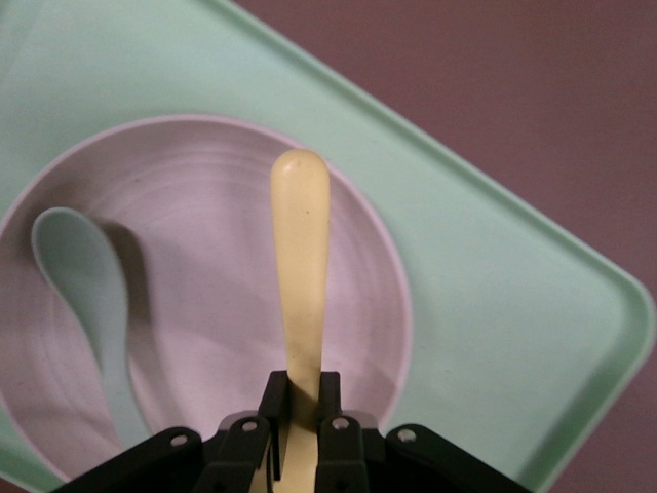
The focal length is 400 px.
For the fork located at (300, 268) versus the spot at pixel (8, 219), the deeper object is the spot at pixel (8, 219).
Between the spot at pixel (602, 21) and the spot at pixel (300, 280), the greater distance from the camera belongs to the spot at pixel (602, 21).
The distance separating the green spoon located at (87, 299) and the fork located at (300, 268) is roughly 129 millimeters.
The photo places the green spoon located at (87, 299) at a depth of 192 millimeters.
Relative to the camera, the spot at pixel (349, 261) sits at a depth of 206 millimeters.
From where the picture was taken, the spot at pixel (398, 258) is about 208 millimeters away.
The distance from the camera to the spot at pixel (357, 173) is 202 millimeters.
